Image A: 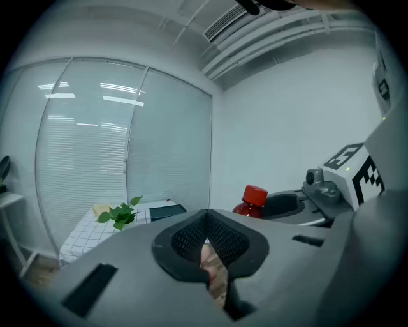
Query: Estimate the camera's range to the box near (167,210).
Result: Approx. 64.7 cm
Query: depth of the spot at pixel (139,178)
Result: Approx. 86.8 cm
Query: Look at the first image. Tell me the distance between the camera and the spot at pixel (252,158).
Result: Approx. 106.9 cm
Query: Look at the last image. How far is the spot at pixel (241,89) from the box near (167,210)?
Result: Approx. 191.2 cm
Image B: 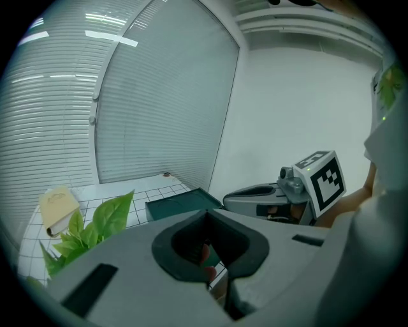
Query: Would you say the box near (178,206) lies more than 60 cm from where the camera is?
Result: No
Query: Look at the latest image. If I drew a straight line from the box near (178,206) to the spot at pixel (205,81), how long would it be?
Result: Approx. 88.6 cm
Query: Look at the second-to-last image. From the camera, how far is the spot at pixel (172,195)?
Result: Approx. 107.2 cm
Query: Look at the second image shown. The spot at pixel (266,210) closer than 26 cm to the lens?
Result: Yes
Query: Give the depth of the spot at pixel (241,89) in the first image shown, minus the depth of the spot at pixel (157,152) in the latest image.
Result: 71.6 cm
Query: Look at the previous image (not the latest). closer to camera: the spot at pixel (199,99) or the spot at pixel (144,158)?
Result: The spot at pixel (144,158)
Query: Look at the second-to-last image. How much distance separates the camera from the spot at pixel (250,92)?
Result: Approx. 117.2 cm
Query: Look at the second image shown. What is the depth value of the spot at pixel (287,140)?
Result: Approx. 66.0 cm
